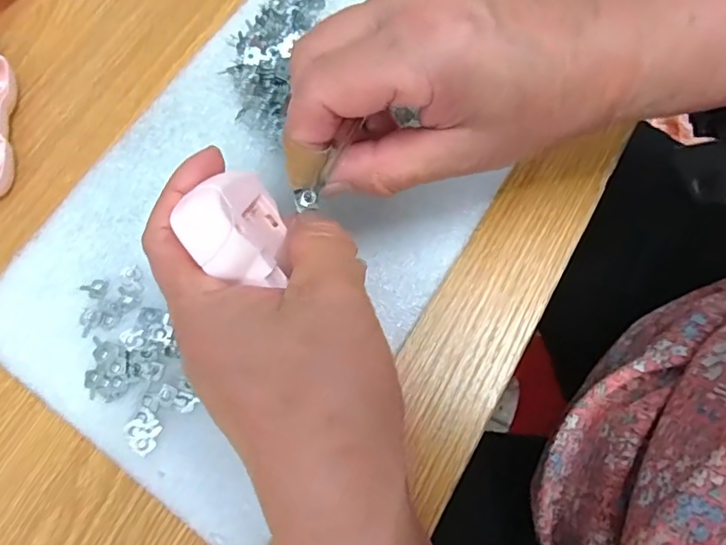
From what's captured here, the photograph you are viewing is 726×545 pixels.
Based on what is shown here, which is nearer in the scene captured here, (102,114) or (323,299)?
(323,299)

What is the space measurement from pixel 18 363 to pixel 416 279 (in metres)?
0.199

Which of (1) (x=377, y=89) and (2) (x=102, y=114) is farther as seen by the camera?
(2) (x=102, y=114)

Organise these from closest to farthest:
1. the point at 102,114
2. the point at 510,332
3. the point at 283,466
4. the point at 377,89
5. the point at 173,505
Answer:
the point at 283,466 → the point at 377,89 → the point at 173,505 → the point at 510,332 → the point at 102,114

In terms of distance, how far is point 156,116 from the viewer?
0.295m

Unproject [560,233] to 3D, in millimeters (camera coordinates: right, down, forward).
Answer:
(104, -20, 291)

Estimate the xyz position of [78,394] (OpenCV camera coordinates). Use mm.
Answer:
(-135, 58, 247)

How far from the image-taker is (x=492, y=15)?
0.178 m

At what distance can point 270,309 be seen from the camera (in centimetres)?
17.3

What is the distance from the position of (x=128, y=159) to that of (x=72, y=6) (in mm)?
129

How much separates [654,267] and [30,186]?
0.550 m

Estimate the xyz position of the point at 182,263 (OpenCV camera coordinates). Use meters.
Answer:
(-0.065, -0.003, 0.190)

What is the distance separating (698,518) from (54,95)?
392 mm

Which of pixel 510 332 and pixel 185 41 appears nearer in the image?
pixel 510 332

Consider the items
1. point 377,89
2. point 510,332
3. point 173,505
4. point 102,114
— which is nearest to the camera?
point 377,89

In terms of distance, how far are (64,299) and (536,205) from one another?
0.249 m

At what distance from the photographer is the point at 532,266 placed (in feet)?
0.931

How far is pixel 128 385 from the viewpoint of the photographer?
0.811 ft

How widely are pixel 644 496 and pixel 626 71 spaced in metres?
0.195

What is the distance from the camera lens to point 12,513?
9.44 inches

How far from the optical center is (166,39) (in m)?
0.322

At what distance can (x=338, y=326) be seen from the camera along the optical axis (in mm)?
171

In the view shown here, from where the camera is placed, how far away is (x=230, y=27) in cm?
31.3
